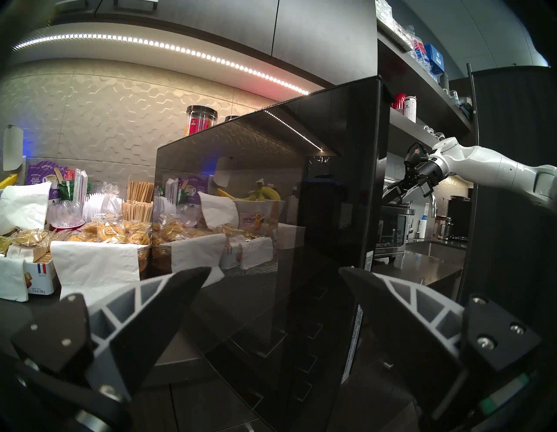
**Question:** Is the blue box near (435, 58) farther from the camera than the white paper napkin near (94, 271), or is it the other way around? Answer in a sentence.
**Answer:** The blue box is farther.

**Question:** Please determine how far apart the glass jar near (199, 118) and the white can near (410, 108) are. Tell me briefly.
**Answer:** 42.6 inches

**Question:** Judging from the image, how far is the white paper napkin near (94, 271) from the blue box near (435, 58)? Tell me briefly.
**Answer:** Around 74.0 inches, point to point.

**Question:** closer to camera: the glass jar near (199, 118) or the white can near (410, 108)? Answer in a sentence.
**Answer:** The glass jar is nearer the lens.

